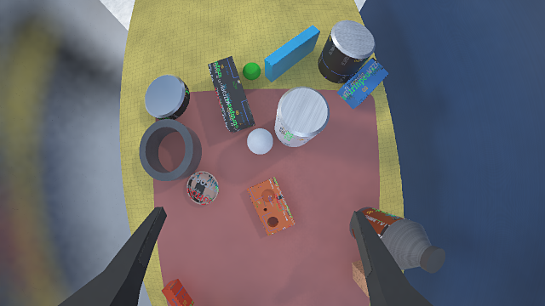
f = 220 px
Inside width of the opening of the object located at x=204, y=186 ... 5.4 centimetres
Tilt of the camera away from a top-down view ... 5°
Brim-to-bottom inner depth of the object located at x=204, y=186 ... 1.0 centimetres
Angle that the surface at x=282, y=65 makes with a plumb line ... 0°
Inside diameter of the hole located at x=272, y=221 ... 1.8 centimetres
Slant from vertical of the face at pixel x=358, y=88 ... 90°
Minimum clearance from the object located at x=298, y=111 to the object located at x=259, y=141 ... 0.9 centimetres
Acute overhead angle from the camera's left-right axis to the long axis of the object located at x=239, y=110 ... 71°
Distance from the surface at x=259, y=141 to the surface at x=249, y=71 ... 12.6 centimetres
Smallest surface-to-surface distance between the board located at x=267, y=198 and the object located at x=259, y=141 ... 4.2 centimetres
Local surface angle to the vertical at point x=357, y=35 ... 90°
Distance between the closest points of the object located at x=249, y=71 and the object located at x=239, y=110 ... 0.9 centimetres
